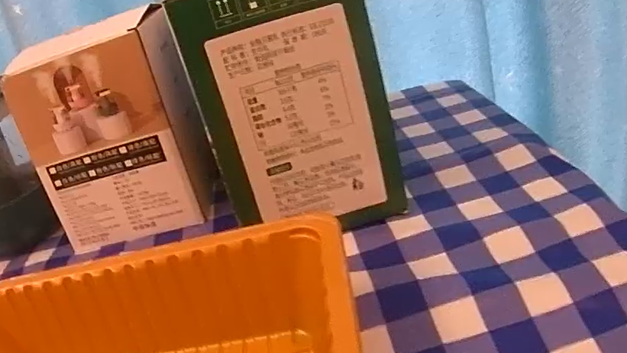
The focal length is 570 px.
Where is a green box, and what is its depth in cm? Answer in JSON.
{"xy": [275, 40], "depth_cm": 35.6}
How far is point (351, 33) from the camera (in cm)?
35.7
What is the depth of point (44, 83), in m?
0.452
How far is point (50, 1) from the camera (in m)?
0.724
